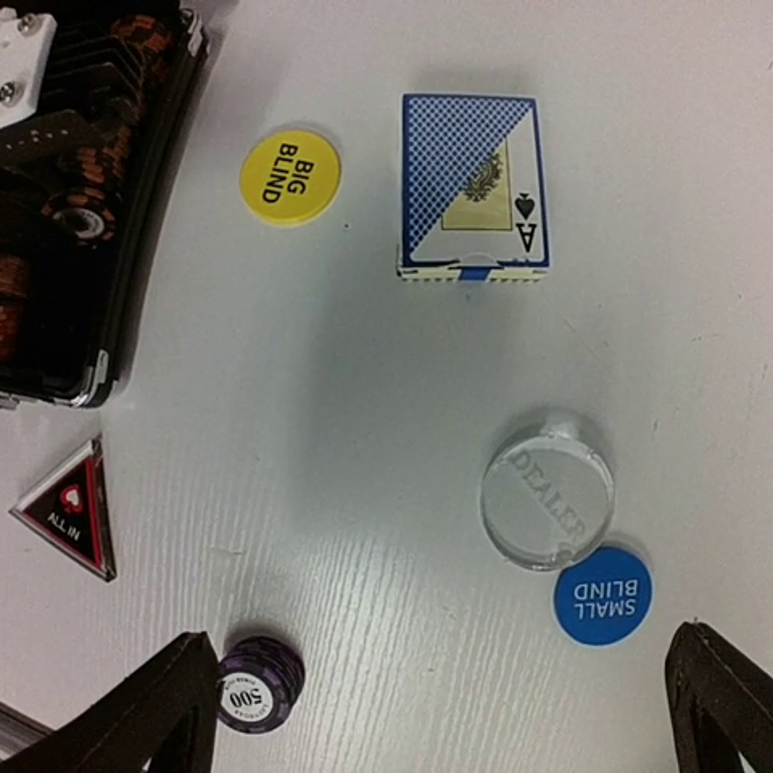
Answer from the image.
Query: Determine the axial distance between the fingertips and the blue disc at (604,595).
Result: 11.4 centimetres
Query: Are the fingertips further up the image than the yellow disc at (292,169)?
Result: No
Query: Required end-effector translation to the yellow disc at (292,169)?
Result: 7.1 centimetres to the left, 7.3 centimetres up, 21.0 centimetres forward
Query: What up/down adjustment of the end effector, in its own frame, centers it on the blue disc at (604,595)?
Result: 11.0 centimetres down
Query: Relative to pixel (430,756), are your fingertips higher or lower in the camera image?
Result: Higher
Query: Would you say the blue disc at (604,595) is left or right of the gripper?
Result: Right
